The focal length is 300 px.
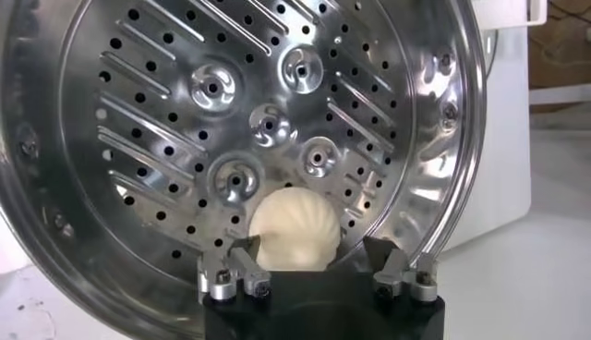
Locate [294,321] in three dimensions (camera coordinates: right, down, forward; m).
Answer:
(-0.002, 0.064, 0.128)

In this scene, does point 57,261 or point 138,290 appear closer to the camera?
point 57,261

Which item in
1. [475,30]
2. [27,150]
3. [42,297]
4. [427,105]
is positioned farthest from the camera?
[42,297]

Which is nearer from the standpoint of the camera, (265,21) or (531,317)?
(265,21)

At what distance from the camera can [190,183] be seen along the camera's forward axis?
0.23 m

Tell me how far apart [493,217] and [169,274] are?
1.973 ft

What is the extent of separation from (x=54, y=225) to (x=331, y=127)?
0.20 metres

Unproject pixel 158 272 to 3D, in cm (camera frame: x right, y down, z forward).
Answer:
(-10.5, 7.5, 22.4)

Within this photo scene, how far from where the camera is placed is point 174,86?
217 mm

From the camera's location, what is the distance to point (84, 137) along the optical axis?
0.656 feet

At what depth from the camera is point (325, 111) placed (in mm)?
261

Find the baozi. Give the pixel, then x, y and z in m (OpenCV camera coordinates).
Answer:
(295, 222), at (-0.002, 0.040, 0.237)

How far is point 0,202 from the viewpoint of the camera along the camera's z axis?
0.444 ft

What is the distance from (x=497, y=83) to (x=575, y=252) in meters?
0.31

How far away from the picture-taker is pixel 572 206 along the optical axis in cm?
63.6

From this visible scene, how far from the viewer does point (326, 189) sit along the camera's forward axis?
0.889 ft

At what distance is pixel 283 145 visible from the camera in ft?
0.83

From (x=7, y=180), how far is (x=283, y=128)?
169mm
